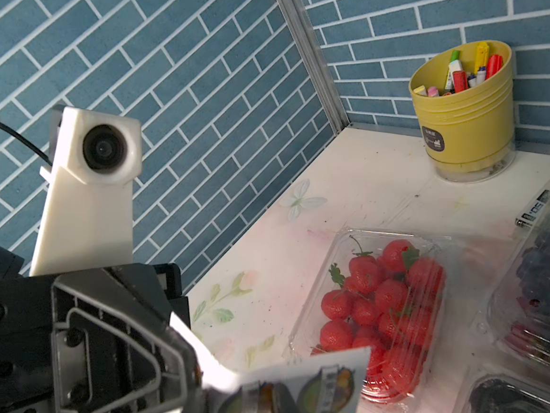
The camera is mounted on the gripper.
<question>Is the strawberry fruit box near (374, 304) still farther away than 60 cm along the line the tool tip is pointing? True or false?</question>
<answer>false</answer>
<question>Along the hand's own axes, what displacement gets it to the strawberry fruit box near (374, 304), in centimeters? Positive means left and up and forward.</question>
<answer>-17.5, -18.4, 25.0</answer>
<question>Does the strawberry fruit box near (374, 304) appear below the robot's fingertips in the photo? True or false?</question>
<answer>false</answer>
